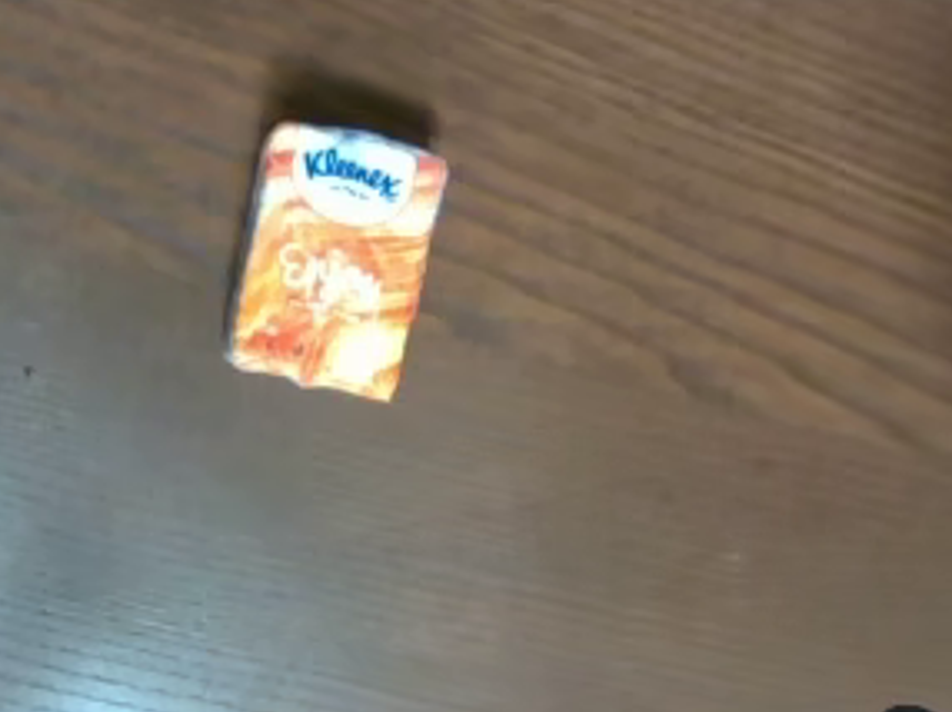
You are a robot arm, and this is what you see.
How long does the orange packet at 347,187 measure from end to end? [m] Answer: 0.075m.
